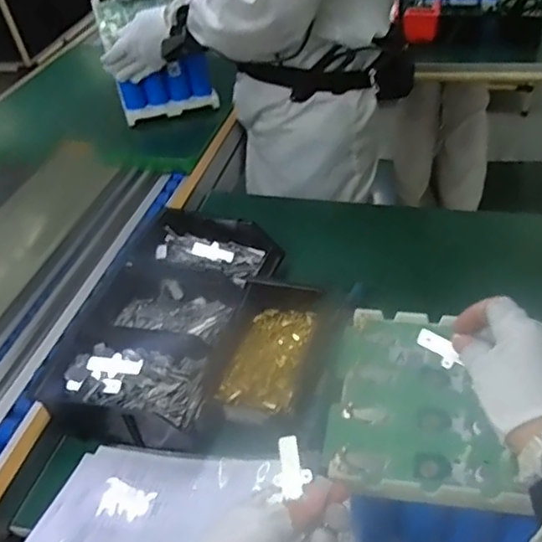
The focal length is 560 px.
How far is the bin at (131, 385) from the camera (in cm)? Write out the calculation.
Opposite edges: (38, 377), (203, 402)
Physical span: about 18.8 cm
Span in the image = sqrt((203 - 38)^2 + (402 - 377)^2) = 167 px
Depth = focal length * physical span / span in the image = 560 * 18.8 / 167 = 63.0 cm
